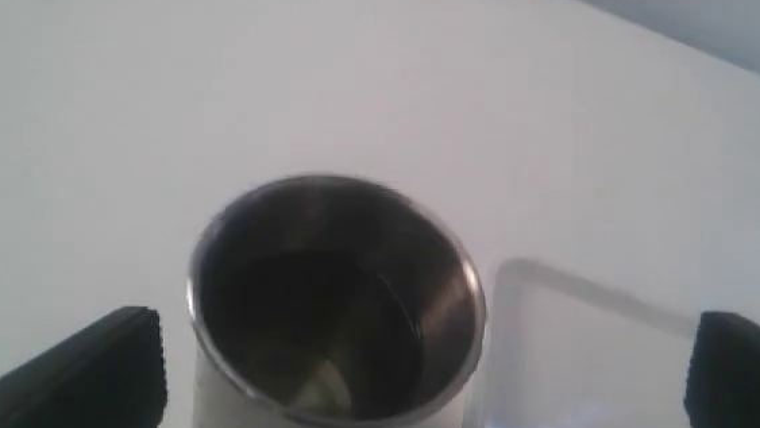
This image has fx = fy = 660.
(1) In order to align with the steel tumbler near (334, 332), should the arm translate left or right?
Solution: Left.
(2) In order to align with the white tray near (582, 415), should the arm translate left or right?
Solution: Right.
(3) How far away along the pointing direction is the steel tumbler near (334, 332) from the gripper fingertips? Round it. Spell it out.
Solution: Twelve centimetres.
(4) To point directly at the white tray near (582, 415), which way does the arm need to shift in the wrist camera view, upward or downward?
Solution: Down.
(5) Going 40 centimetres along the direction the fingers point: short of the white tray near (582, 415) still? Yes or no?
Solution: No.
